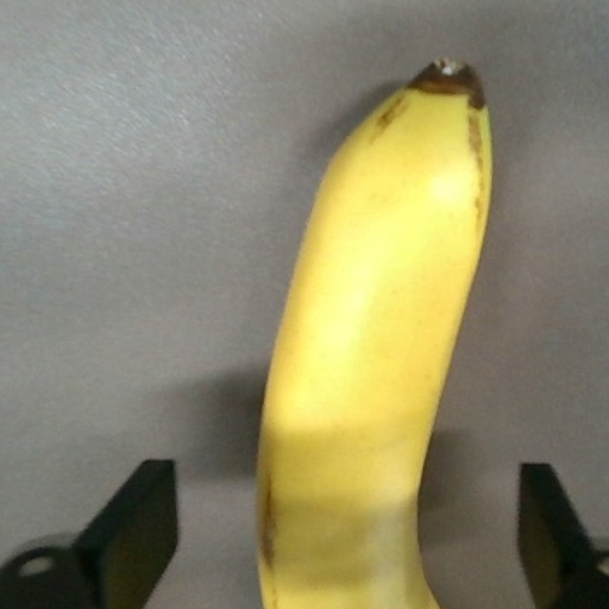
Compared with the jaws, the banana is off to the right.
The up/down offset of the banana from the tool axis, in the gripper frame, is 2.7 in up.
